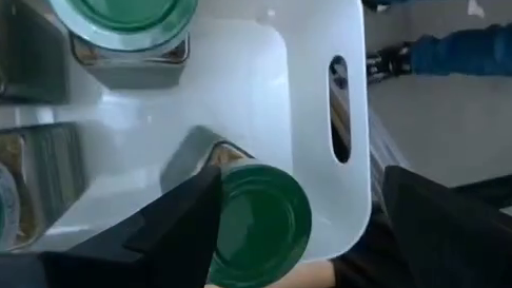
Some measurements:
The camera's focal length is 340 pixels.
How much space is there between your fingertips and the corner jar at column 258, row 226? Report lengths in centimeters. Answer in a sentence.
=> The gap is 2.0 cm.
